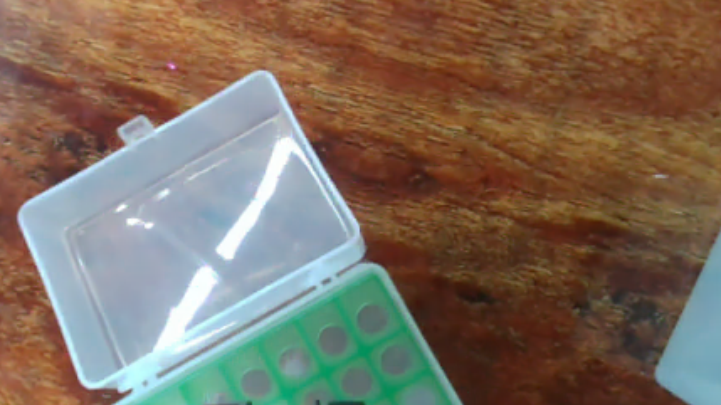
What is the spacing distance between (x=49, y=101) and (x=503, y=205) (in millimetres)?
256

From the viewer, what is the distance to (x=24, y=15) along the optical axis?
41.0 centimetres

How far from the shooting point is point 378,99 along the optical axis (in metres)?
0.417

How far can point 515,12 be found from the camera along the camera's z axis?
0.419m

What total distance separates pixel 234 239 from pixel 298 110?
95 mm

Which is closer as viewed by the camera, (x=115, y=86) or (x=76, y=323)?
(x=76, y=323)

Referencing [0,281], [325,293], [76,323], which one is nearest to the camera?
[325,293]

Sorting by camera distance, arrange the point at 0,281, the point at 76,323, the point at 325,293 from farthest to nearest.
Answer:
the point at 0,281, the point at 76,323, the point at 325,293

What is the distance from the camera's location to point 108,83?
411 mm

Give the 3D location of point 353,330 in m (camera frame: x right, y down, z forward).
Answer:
(-0.003, 0.047, 0.282)

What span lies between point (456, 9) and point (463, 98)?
1.90 inches

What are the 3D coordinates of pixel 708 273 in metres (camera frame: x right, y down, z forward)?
(0.179, 0.037, 0.411)

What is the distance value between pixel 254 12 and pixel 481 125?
0.138 metres

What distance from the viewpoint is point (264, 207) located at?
353mm

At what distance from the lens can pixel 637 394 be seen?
16.59 inches

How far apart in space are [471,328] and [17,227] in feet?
0.842

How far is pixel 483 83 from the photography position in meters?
0.419

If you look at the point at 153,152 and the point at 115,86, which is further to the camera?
the point at 115,86

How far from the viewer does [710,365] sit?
36.7cm

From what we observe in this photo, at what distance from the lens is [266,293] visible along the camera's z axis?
0.958ft

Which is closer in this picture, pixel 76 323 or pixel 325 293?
pixel 325 293

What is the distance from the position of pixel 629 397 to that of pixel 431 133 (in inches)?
6.95

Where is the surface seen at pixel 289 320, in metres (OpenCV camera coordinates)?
(-0.026, 0.044, 0.282)
